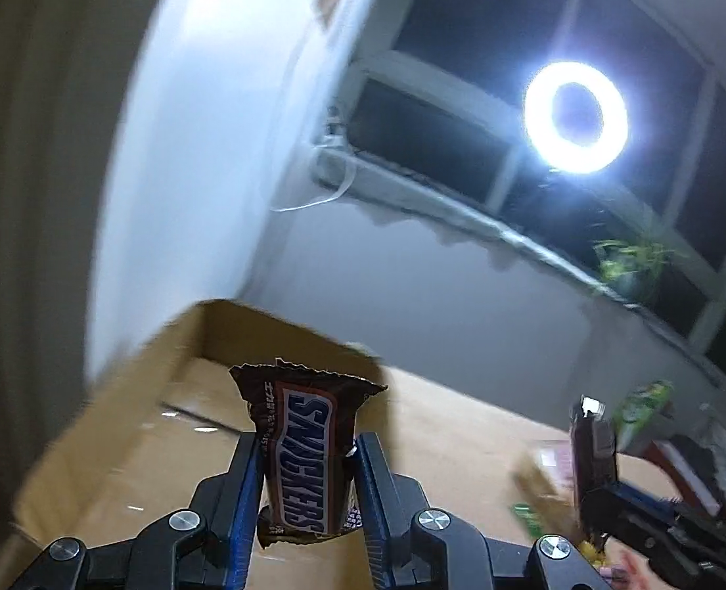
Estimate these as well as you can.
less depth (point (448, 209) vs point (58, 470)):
point (58, 470)
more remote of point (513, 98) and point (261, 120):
point (513, 98)
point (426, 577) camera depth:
6.5cm
